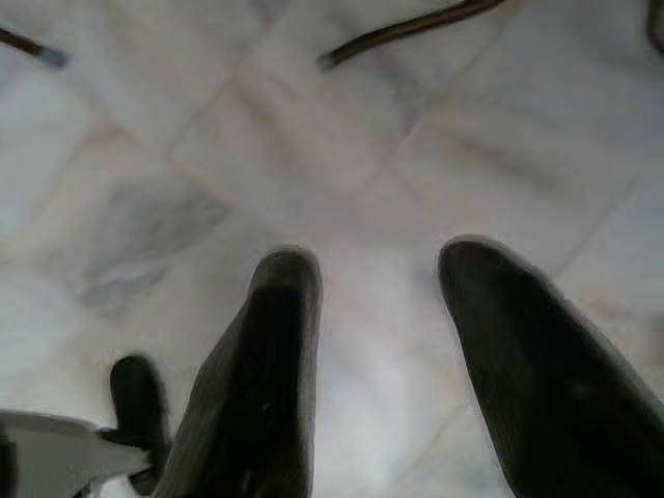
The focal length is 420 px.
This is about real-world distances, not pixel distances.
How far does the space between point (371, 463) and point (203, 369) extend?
63.2 centimetres

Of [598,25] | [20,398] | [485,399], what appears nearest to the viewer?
[485,399]

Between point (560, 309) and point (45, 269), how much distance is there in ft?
2.377

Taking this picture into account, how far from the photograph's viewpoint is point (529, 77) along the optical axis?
0.772 metres

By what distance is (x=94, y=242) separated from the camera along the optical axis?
0.629m

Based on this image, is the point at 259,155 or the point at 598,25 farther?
the point at 598,25

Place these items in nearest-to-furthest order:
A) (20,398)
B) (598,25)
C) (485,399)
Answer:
(485,399) < (20,398) < (598,25)

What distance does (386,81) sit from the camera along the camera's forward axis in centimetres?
66.5

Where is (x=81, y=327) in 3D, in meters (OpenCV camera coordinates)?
(-0.370, 0.124, 0.619)

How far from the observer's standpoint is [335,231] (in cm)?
63.9

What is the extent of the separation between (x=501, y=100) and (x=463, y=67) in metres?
0.090

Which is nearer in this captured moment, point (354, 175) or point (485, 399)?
point (485, 399)

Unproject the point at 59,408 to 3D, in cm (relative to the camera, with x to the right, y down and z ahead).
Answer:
(-39.7, 24.0, 61.0)

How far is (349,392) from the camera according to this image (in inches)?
24.49

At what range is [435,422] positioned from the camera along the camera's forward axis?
2.037 ft

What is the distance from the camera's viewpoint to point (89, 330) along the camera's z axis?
61.8cm

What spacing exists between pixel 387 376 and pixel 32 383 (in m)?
0.520

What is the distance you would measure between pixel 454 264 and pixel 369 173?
0.568 metres

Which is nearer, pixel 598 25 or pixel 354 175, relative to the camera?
pixel 354 175

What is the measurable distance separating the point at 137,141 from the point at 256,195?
0.204m

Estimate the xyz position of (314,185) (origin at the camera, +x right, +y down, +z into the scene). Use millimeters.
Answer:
(-26, -90, 645)

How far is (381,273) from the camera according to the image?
2.088ft

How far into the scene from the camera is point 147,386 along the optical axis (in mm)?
593
